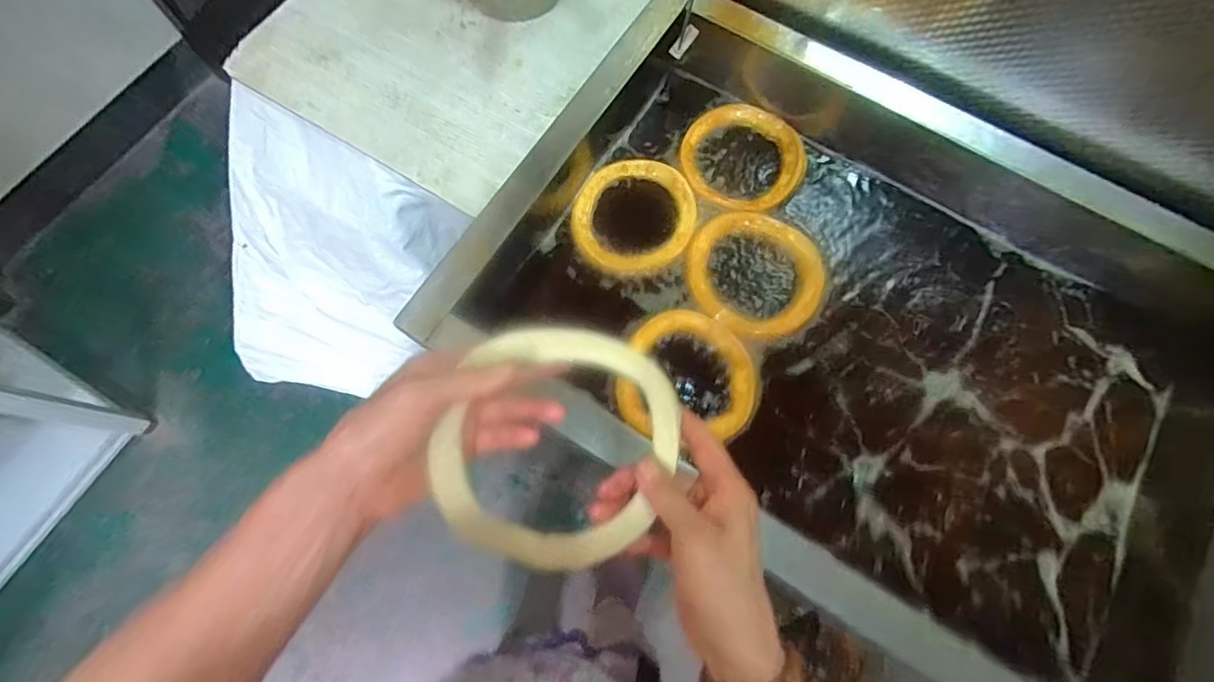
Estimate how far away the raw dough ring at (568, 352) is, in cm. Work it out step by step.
Edges: (427, 446), (680, 448)
Actual size ≈ 15.4 cm
Apparent size = sqrt((680 - 427)^2 + (448 - 446)^2) = 253 px
Focal length ≈ 550 px
Distance from the camera = focal length * actual size / apparent size = 550 * 15.4 / 253 = 33.5 cm
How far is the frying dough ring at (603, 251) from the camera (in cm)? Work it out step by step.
Edges: (569, 217), (697, 217)
Actual size ≈ 16.2 cm
Apparent size = 697 - 569 = 128 px
Distance from the camera = focal length * actual size / apparent size = 550 * 16.2 / 128 = 69.6 cm
